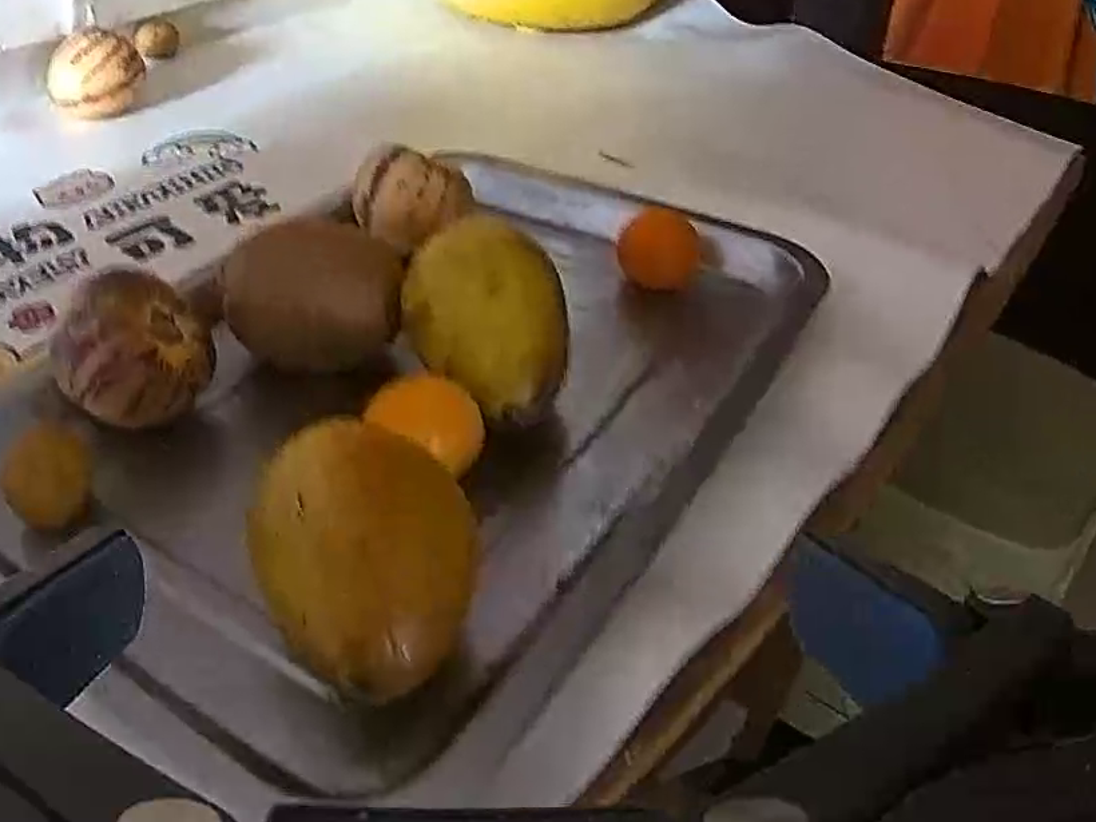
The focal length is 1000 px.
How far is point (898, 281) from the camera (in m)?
0.381
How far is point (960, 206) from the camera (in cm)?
45.6
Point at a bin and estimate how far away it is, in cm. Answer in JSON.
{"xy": [988, 469], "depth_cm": 66.1}
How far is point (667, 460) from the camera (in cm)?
29.0
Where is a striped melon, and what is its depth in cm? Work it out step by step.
Position in the image: (134, 346)
Endpoints: (68, 305), (195, 401)
Span in the image = √((195 - 68)² + (401 - 305)²) = 159 px
Real span ≈ 4.8 cm
Depth = focal length · real span / span in the image = 1000 · 4.8 / 159 = 30.2 cm
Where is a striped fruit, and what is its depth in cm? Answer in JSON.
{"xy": [94, 71], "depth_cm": 49.1}
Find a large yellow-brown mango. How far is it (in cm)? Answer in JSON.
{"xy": [362, 556], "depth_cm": 20.4}
